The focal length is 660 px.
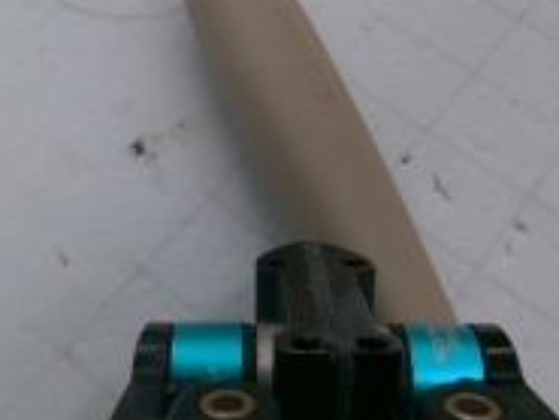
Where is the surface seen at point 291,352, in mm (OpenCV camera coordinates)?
(1, 16, 71)

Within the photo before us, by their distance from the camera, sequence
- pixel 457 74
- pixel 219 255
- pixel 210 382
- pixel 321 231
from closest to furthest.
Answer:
1. pixel 210 382
2. pixel 321 231
3. pixel 219 255
4. pixel 457 74

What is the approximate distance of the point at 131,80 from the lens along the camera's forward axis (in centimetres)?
13.9

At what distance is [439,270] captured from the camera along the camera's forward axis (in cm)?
12.1

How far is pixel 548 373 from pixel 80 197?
0.090m

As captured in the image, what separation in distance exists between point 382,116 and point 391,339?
0.238 feet

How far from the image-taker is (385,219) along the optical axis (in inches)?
3.89

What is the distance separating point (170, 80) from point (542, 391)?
93mm

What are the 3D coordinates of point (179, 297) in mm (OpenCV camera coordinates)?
(-18, 16, 115)

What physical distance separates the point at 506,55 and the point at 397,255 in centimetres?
7.1

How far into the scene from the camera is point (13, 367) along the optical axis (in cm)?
10.7

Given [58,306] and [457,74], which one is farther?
[457,74]

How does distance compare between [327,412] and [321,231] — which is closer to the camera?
[327,412]

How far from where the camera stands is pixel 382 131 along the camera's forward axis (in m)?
0.136

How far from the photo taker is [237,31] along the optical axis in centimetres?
10.8

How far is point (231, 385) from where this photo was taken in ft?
0.223

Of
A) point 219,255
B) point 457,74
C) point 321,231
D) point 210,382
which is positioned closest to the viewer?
point 210,382

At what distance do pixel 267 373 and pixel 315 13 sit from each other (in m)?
0.099

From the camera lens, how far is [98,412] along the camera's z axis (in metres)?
0.105

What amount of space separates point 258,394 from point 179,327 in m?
0.017

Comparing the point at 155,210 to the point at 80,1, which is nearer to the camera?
the point at 155,210

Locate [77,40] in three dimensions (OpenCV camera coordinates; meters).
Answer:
(-0.044, -0.036, 0.143)

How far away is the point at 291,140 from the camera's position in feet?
0.327
